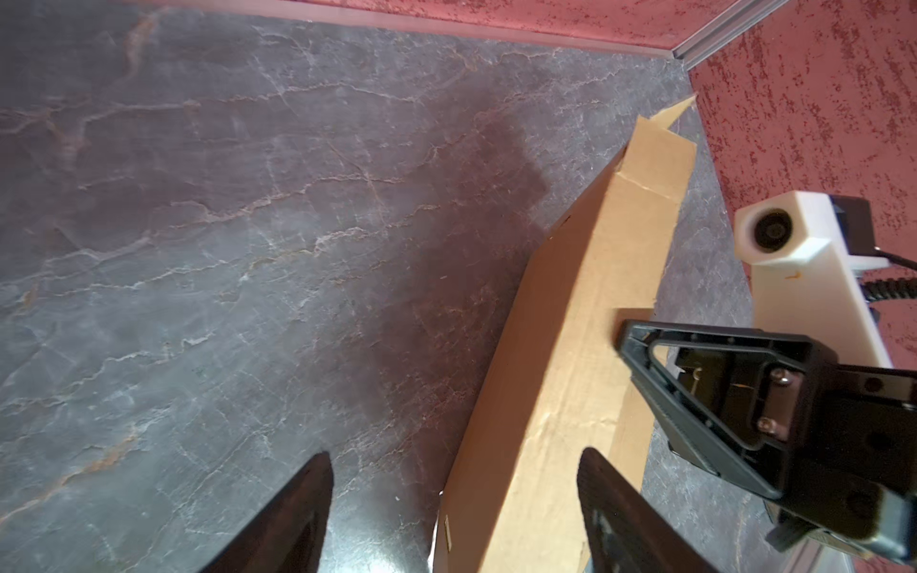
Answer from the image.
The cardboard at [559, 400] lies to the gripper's right.
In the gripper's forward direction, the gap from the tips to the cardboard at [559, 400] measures 0.040 m.
